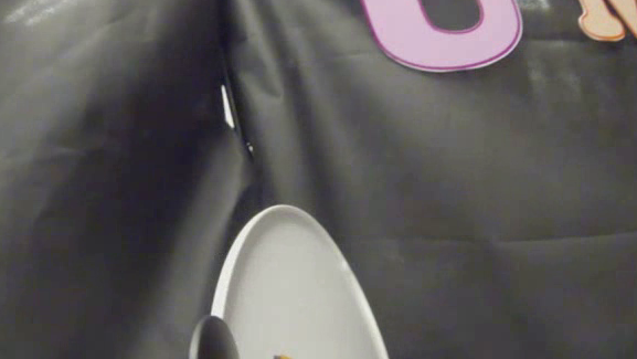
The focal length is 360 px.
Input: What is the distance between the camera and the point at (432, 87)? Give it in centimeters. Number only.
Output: 49.4
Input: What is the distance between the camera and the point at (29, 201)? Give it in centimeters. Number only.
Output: 22.1
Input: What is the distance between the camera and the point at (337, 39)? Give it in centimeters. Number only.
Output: 53.0
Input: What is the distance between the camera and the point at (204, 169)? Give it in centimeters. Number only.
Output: 44.2
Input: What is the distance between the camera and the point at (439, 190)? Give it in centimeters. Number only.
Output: 49.7
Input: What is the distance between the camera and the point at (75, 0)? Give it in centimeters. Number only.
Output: 28.7
